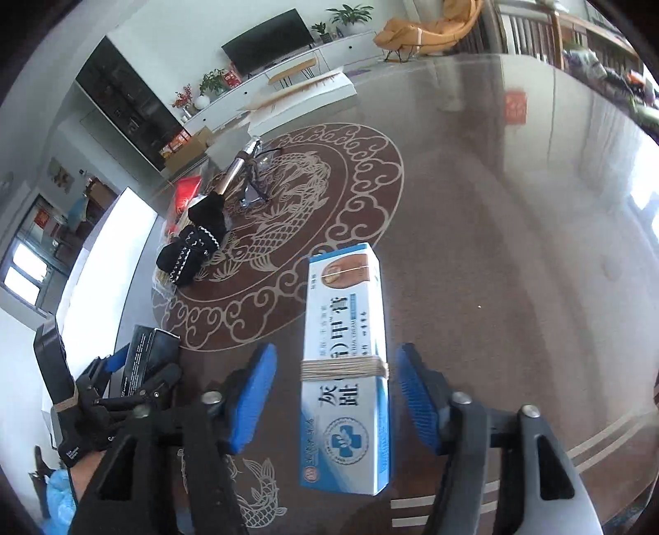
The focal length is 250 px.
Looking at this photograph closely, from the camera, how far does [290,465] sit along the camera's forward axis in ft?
0.42

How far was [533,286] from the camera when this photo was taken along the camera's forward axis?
12.1cm

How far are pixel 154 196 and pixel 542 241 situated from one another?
2.664ft

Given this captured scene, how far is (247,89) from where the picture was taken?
2.05m

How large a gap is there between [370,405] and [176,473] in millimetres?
202

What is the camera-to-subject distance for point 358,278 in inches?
5.69

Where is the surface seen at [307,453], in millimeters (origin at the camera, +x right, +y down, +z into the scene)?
(-13, 84, 103)

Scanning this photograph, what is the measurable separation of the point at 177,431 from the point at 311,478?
0.231 ft

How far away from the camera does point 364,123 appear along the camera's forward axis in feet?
0.91

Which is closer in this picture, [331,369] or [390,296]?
[331,369]

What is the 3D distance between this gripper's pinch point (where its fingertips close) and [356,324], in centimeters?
1.8

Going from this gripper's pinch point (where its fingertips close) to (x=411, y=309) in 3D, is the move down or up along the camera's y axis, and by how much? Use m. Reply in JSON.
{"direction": "up", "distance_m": 0.020}

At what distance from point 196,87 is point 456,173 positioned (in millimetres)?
3342

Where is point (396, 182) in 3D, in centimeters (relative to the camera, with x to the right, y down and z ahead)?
(5.5, -8.7, 20.5)

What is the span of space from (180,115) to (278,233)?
3366mm

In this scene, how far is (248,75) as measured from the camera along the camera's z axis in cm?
201.7

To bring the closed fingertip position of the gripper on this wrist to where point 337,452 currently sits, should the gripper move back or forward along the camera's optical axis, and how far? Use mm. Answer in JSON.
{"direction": "back", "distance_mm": 30}

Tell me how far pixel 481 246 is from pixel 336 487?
16.5cm

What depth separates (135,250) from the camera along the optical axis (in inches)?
14.58

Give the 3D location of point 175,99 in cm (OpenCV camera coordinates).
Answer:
(-191.8, -223.2, 202.6)

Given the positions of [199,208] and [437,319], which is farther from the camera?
[199,208]

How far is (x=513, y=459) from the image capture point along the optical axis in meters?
0.05

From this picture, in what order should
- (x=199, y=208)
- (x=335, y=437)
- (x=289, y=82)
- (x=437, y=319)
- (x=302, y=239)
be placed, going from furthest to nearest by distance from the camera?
(x=289, y=82) > (x=199, y=208) > (x=302, y=239) > (x=437, y=319) > (x=335, y=437)

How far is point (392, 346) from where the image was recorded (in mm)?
144

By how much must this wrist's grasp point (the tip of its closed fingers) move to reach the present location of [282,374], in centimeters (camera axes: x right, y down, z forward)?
(-3.5, 2.6, 3.3)

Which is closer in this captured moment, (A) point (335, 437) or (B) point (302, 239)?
(A) point (335, 437)

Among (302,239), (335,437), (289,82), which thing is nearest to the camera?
(335,437)
